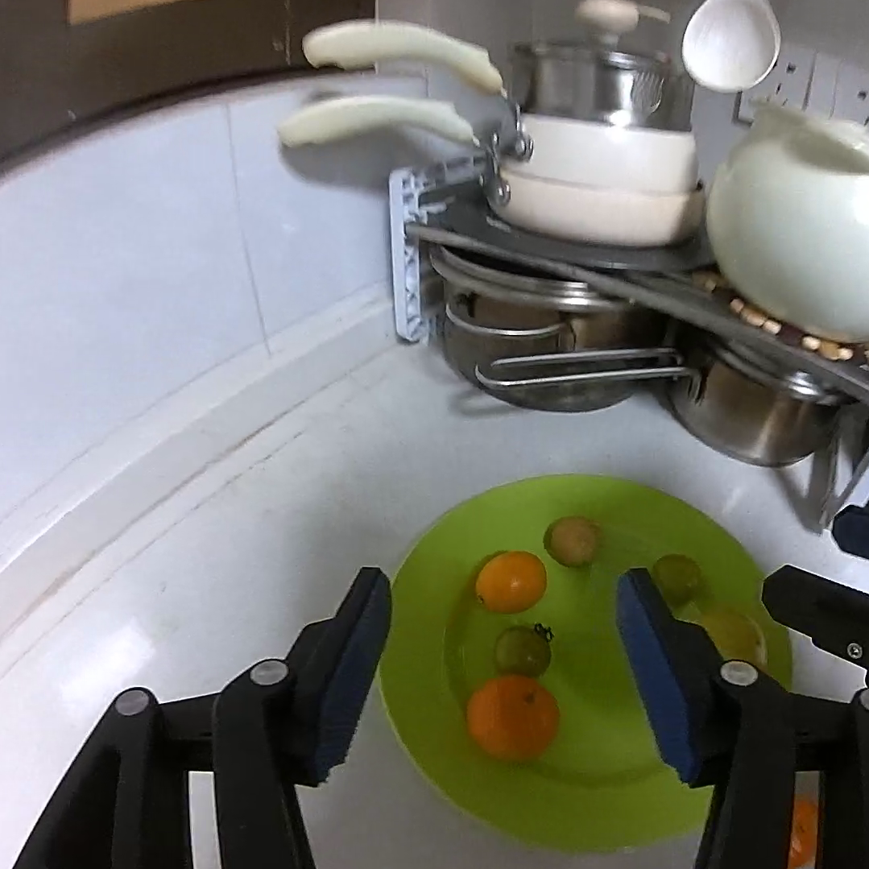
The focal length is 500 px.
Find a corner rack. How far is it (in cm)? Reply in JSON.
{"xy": [413, 268], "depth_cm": 39.2}
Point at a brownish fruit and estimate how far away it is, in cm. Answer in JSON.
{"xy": [572, 542], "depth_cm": 26.9}
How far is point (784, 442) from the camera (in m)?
0.339
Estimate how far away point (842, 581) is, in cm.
27.9
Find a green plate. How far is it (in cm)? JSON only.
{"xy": [671, 792], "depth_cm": 17.8}
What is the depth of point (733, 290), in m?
0.281
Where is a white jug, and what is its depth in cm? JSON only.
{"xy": [816, 244], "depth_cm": 20.5}
